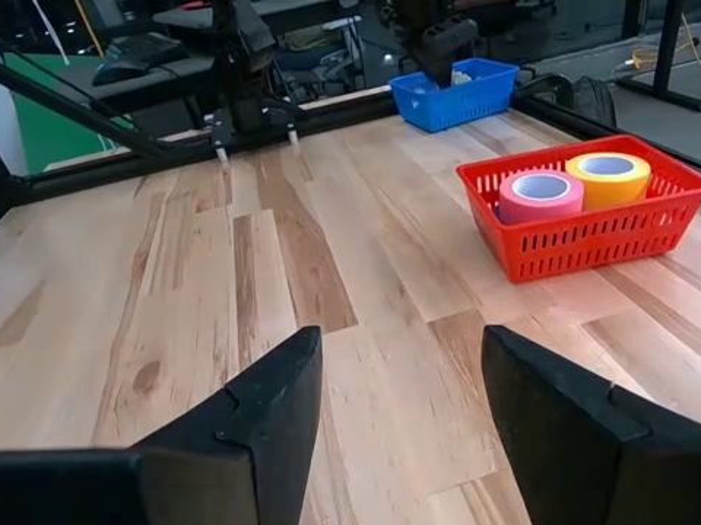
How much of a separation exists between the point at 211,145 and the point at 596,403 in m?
0.704

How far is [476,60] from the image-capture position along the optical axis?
2.331 feet

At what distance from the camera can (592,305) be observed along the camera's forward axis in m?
0.316

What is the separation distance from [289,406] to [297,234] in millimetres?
399

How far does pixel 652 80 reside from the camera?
3236 mm

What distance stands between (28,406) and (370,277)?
0.261 metres

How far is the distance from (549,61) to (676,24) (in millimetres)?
1077

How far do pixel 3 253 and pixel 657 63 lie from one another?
143.83 inches

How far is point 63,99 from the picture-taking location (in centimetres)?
64.5

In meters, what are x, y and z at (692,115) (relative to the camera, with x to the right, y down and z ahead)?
(1.954, -0.837, 2.644)

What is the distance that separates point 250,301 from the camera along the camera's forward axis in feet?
1.276

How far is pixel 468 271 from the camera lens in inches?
14.62

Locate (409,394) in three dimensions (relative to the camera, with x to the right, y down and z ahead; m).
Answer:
(0.035, 0.078, 0.281)

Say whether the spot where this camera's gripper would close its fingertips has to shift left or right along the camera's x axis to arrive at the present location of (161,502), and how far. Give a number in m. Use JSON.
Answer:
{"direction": "left", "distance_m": 0.029}

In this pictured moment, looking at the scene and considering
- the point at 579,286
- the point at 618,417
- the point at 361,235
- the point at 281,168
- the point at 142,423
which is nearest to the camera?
the point at 618,417

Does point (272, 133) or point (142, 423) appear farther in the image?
point (272, 133)

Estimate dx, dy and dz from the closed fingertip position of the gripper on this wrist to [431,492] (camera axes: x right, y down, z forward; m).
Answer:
(0.027, 0.093, 0.121)

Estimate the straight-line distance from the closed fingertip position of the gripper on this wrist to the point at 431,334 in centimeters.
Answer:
21.8

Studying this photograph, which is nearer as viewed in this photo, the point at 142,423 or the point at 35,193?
the point at 142,423

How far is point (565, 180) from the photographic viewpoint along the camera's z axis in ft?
1.136

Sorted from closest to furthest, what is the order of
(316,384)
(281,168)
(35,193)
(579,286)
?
1. (316,384)
2. (579,286)
3. (281,168)
4. (35,193)

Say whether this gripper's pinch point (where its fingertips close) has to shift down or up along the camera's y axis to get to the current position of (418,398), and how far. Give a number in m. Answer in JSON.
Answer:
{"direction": "down", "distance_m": 0.061}

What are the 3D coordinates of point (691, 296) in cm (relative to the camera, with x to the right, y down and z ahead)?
(22.5, 2.3, 30.6)

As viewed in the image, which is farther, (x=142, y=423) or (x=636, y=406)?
(x=142, y=423)

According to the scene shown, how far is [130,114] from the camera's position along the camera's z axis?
3.441ft

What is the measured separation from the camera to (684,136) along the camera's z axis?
8.037ft

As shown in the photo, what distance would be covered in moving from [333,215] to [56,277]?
0.938 ft
